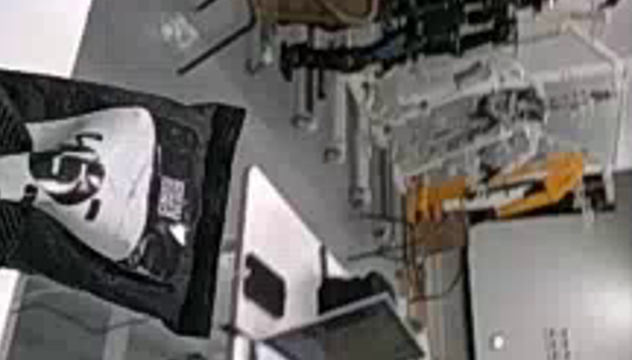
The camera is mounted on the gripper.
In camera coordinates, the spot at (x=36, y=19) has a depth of 21.9 inches.
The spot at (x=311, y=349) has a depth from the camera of 45.5 inches.
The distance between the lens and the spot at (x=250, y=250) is 43.5 inches.
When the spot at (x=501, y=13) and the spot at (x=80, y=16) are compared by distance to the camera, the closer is the spot at (x=80, y=16).
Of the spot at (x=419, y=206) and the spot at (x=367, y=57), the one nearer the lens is the spot at (x=367, y=57).
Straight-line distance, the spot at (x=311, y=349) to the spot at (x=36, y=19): 31.2 inches.
